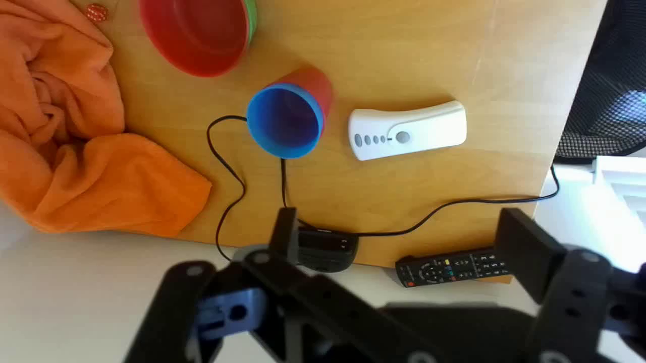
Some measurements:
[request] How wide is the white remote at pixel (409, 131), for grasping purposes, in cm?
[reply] 5 centimeters
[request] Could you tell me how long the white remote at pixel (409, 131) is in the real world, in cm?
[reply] 13 centimeters
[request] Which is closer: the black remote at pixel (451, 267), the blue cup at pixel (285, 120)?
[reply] the blue cup
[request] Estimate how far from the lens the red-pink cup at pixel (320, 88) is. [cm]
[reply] 39 centimeters
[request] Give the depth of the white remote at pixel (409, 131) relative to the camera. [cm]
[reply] 41 centimeters
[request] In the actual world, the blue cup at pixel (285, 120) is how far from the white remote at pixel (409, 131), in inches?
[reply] 6 inches
